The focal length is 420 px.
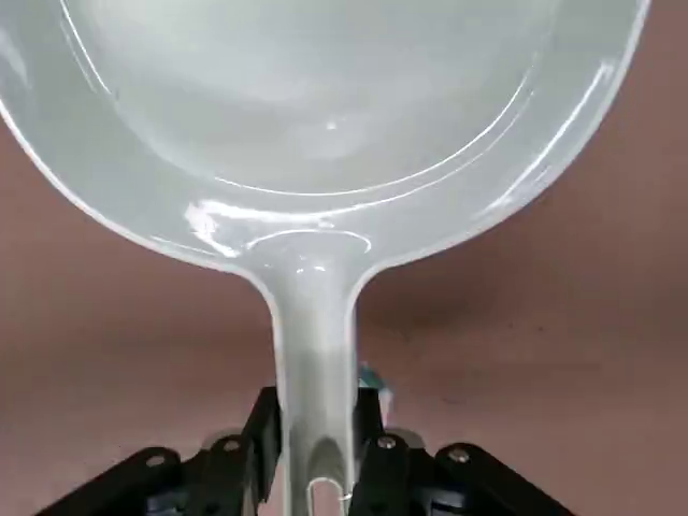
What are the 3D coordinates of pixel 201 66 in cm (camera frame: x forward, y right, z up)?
(18.9, -6.6, 8.9)

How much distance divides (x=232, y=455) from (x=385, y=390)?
0.262m

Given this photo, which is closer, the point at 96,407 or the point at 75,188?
the point at 75,188

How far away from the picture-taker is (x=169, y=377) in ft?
1.163

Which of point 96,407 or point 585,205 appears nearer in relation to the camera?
point 585,205

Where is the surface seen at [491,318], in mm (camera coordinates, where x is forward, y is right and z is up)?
(342, 121, -48)

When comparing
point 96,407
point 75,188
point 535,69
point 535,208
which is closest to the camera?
point 75,188

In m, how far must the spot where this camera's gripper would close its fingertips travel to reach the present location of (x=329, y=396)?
0.006

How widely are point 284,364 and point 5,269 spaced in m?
0.296

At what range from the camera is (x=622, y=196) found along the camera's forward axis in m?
0.313

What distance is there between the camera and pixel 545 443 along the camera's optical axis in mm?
382

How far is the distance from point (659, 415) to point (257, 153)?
0.419 meters

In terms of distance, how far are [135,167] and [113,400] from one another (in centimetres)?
26.8

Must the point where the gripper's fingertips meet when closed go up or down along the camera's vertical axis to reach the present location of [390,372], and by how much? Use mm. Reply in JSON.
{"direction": "down", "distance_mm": 42}

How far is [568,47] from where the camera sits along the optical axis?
165 millimetres

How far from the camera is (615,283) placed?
0.334 metres

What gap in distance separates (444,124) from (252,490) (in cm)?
16.4

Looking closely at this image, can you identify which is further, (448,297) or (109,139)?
(448,297)

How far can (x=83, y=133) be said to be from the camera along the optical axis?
0.553 feet

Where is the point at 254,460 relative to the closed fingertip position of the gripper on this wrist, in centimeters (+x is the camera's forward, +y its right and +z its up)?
(-4.3, -1.6, 0.0)

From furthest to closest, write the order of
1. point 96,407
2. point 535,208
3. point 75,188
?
point 96,407 → point 535,208 → point 75,188

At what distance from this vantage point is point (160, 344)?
345mm

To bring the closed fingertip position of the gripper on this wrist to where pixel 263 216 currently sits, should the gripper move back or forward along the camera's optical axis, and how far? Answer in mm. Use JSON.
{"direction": "forward", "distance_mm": 34}

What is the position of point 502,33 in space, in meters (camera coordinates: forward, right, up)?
(0.179, 0.068, 0.098)

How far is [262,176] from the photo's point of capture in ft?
0.646

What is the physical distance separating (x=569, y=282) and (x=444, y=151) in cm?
20.7

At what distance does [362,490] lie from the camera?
3.28 inches
